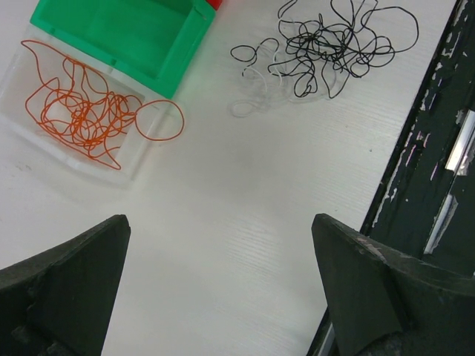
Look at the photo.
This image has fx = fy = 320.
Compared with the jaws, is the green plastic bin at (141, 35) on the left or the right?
left
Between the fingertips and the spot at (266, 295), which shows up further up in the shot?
the fingertips
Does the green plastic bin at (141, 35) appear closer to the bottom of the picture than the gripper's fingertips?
no
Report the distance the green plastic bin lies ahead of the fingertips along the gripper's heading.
approx. 34.2 cm
